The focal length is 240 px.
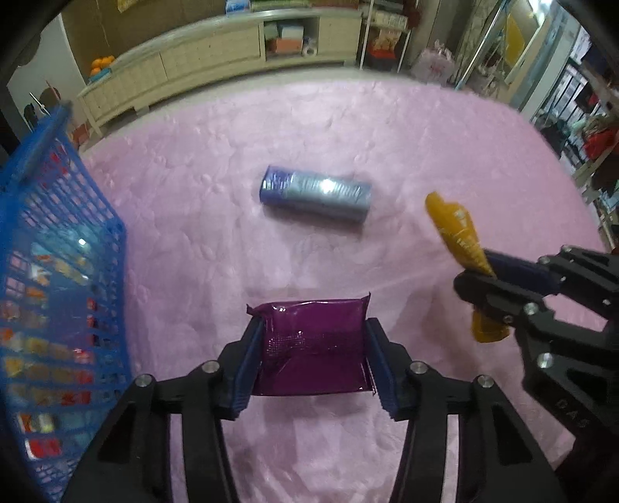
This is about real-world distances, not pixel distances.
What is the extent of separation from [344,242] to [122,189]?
0.733 ft

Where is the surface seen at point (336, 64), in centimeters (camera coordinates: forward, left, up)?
(109.7, -14.3, 121.8)

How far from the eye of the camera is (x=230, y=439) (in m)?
0.108

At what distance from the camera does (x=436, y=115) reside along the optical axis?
24.3 centimetres

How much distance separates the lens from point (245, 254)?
0.155 metres

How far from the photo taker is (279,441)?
0.362ft

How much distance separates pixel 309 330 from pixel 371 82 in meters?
0.336

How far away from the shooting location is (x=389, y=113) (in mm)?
230

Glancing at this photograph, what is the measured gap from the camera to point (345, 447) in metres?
0.110

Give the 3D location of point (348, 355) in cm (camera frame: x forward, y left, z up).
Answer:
(10.0, -1.6, -4.3)

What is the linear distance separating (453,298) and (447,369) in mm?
51

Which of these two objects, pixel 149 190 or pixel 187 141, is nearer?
pixel 149 190

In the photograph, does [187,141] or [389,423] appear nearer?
[389,423]

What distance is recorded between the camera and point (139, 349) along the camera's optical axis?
0.124 metres

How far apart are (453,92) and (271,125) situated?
0.340 metres

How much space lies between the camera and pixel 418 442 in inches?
1.59

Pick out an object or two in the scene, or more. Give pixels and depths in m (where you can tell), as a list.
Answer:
- pink quilted bedspread (347, 135): 0.207 m
- blue-violet cylindrical snack tube (316, 192): 0.155 m
- blue plastic lattice basket (43, 248)

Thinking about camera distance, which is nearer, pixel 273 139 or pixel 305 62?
pixel 273 139
